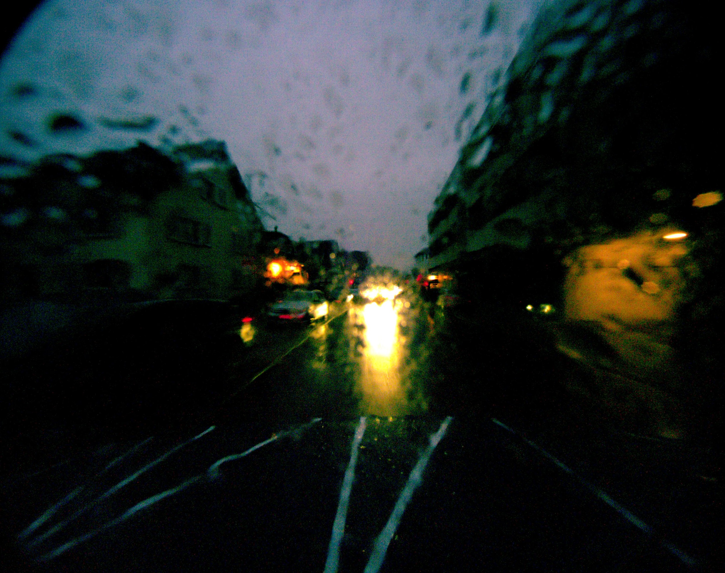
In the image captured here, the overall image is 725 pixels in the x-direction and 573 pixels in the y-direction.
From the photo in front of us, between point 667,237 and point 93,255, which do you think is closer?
point 667,237

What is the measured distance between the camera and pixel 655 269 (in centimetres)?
953

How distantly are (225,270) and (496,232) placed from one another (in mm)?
15735

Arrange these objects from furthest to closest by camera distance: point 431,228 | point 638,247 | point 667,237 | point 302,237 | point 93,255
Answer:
point 302,237, point 431,228, point 93,255, point 638,247, point 667,237

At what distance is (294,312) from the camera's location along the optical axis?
966 centimetres

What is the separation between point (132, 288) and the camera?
11.2 meters

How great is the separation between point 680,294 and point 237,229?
20188mm

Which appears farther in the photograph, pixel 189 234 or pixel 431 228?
pixel 431 228

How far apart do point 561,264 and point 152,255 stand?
17.2 metres

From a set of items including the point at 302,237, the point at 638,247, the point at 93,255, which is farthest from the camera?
the point at 302,237

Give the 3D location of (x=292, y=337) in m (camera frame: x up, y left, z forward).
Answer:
(-1.73, 2.59, 9.28)

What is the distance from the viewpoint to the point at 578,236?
7.53m

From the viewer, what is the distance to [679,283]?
6003 mm

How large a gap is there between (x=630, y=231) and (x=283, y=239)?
23.1 meters

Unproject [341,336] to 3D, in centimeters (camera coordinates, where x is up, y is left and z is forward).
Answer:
(-164, 77, 883)

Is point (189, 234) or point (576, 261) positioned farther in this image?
point (189, 234)

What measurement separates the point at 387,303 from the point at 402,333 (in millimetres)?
16938

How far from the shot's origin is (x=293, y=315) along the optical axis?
9.64 metres

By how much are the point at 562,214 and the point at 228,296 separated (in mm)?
17285

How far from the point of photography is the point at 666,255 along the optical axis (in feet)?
31.2

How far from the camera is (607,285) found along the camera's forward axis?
32.2 ft

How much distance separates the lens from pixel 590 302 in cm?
991

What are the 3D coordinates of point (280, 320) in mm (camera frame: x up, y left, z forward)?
(-1154, 3121, 9553)
